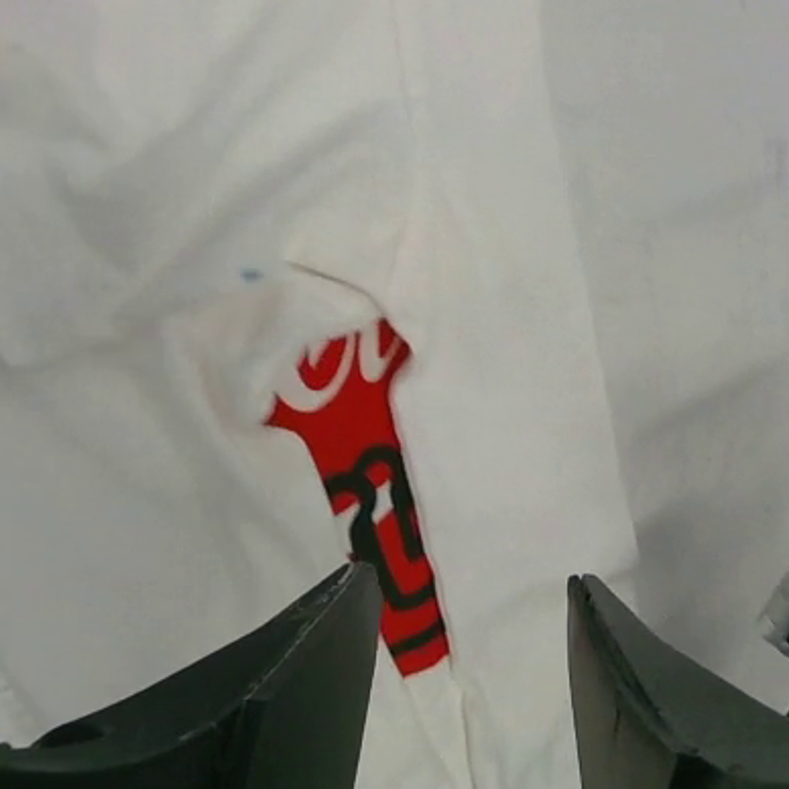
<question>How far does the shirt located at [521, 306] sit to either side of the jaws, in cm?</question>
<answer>right: 1.3</answer>
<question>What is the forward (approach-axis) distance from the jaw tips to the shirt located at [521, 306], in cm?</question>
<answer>19.5</answer>
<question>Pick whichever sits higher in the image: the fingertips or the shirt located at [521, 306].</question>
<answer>the shirt located at [521, 306]</answer>
